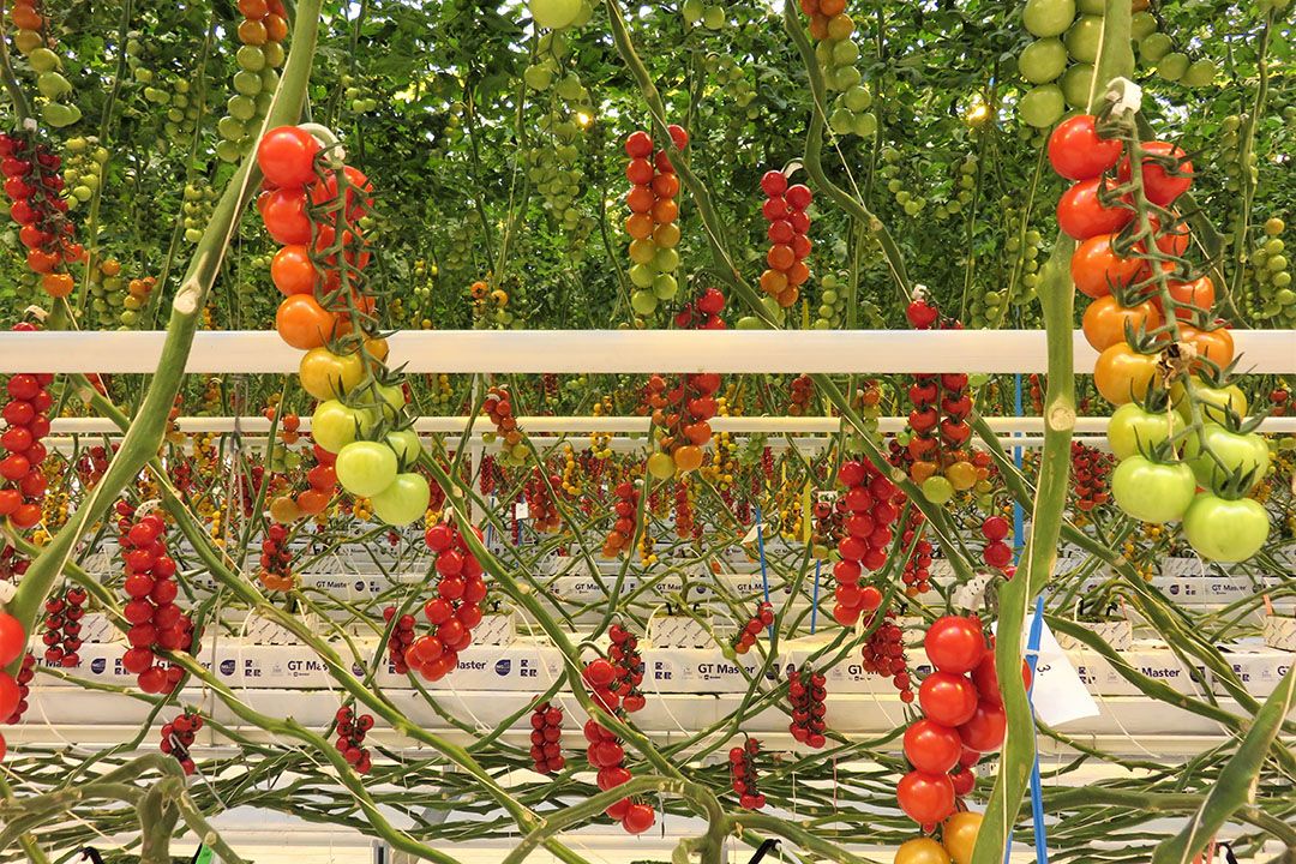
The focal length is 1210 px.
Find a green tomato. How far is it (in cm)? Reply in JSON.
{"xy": [1227, 455], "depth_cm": 56.1}
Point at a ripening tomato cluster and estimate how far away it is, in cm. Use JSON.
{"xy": [1143, 369], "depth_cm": 56.6}
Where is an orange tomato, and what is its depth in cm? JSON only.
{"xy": [1115, 321], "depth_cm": 57.9}
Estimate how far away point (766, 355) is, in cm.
82.6
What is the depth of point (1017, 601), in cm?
63.3
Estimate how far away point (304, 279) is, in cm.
66.0
